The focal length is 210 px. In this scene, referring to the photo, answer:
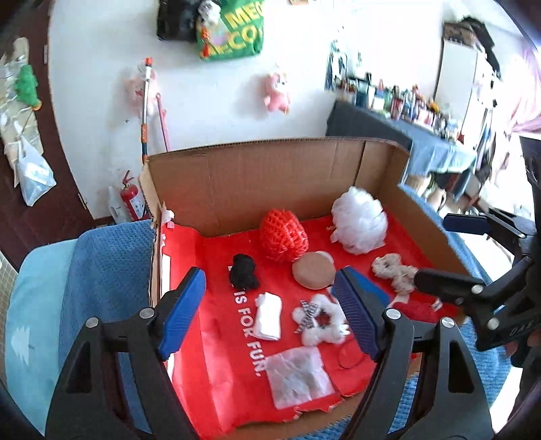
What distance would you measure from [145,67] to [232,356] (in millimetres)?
1146

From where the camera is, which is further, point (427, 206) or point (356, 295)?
point (427, 206)

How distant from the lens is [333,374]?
160 millimetres

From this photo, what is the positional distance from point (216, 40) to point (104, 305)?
1.038 m

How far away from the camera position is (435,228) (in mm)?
227

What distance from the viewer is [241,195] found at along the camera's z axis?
0.264m

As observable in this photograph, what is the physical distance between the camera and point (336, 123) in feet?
4.024

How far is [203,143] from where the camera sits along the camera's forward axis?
116.1 cm

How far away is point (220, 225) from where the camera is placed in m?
0.288

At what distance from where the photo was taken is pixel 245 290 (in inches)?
9.31

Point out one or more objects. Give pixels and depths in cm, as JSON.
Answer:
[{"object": "blue towel", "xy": [105, 271], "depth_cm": 22.8}, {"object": "red printed sheet", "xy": [216, 305], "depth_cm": 21.7}, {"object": "cardboard box", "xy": [271, 176], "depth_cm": 25.8}]

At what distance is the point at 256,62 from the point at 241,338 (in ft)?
3.986

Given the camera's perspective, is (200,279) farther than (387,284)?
No

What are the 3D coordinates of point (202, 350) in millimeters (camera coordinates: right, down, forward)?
(-64, 130, 164)

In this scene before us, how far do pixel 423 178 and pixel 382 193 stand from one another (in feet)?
4.484

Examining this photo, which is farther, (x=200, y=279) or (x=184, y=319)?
(x=200, y=279)

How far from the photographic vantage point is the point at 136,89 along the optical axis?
755 mm

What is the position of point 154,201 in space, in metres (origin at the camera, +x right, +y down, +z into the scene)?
(-0.129, -0.016, 0.211)
